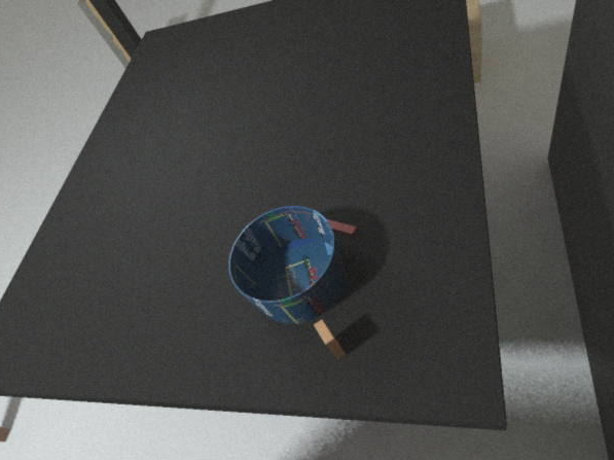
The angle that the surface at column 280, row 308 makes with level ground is 88 deg.
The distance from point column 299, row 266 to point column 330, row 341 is 16cm.
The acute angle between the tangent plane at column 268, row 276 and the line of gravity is 90 deg.
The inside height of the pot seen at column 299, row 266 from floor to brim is 7cm.
